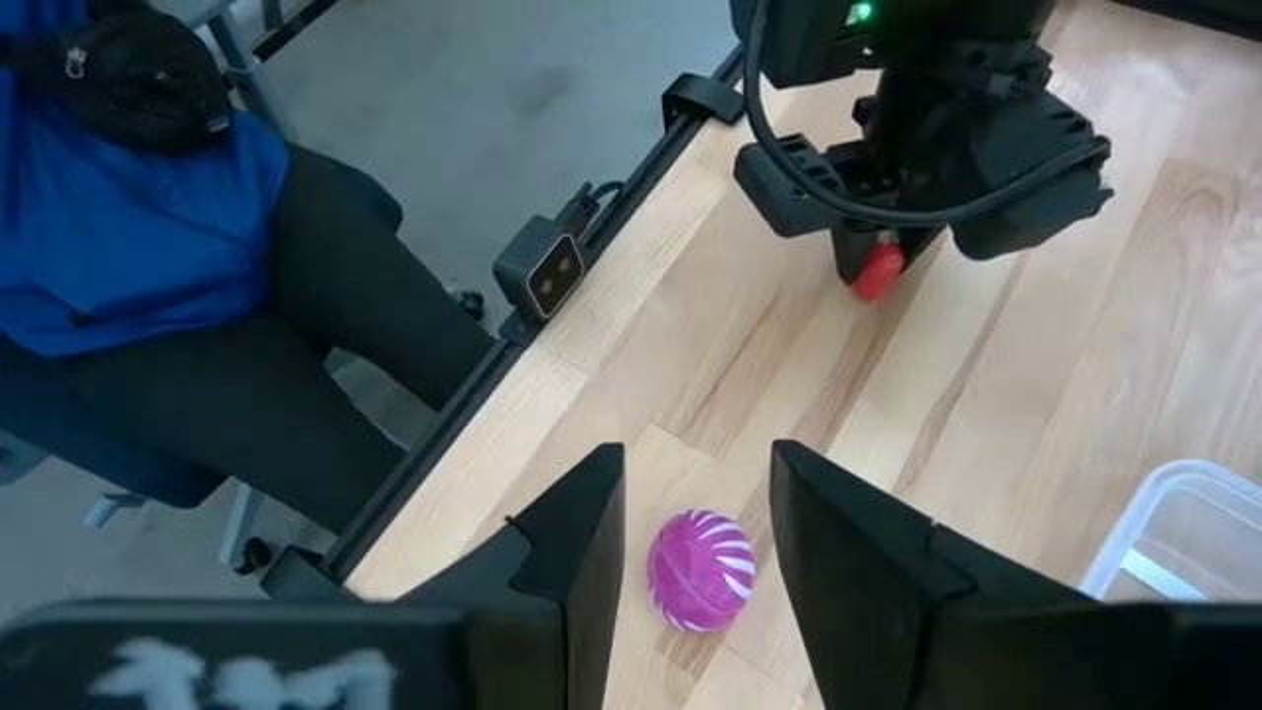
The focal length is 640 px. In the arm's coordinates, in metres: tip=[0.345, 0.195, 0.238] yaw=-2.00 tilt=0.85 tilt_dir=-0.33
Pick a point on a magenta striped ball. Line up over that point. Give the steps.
Magenta striped ball: at (702, 565)
Spot straight below the gripper: (706, 605)
Error right in the picture ~ -0.001 m
Error up in the picture ~ 0.017 m
Picture right, in the arm's axes = (cos(yaw), sin(yaw)) = (cos(-2.00), sin(-2.00)) = (-0.416, -0.909)
Picture up, in the arm's axes = (-sin(yaw), cos(yaw)) = (0.909, -0.416)
Move = error right * picture right + error up * picture up = -0.001 * (-0.416, -0.909) + 0.017 * (0.909, -0.416) = (0.016, -0.006) m
Target = tip + move = (0.345, 0.195) + (0.016, -0.006) = (0.361, 0.189) m
Distance to move = sqrt(0.016**2 + (-0.006)**2) = 0.017 m
Lined up already (within 0.02 m)? 0.017 < 0.02, so yes
